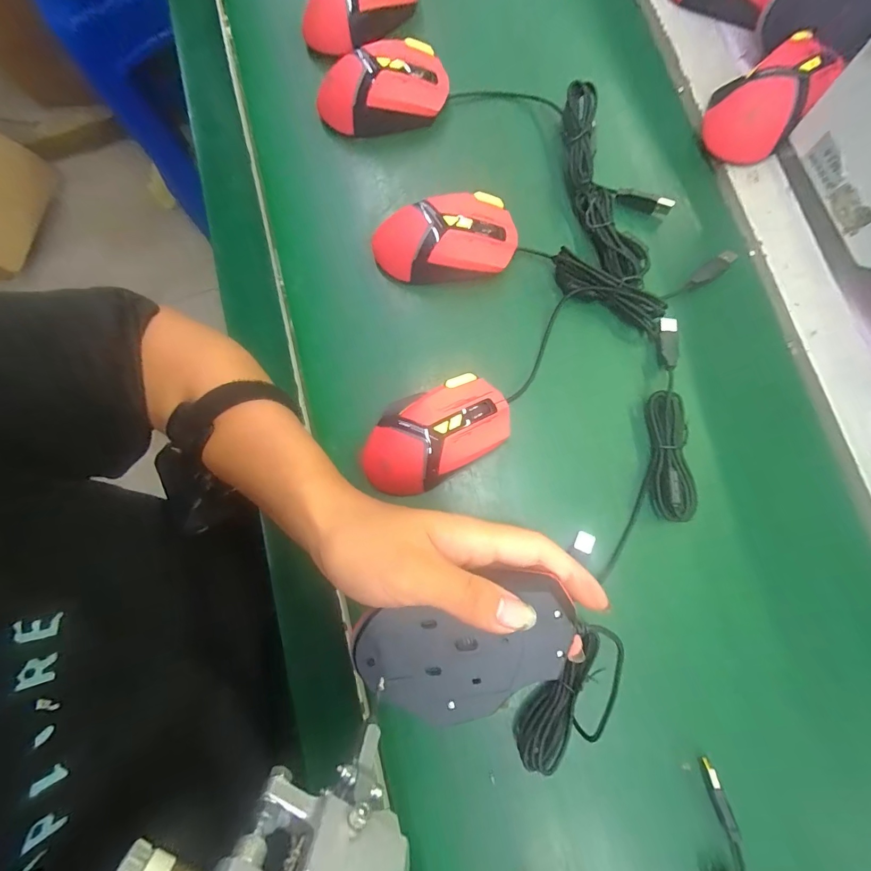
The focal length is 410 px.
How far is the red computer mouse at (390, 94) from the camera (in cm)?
37.9
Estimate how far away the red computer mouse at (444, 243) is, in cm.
35.8
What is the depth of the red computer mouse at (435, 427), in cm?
32.6
